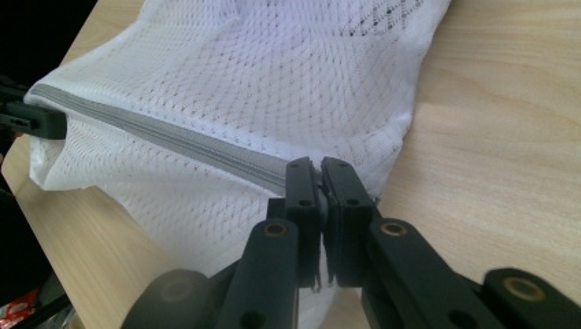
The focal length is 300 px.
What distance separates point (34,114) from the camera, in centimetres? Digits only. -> 22
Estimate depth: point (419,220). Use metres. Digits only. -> 0.13
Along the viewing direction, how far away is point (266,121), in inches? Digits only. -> 6
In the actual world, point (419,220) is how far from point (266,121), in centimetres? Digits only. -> 9
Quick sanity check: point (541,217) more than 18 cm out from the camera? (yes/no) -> no
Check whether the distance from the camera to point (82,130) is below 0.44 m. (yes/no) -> yes
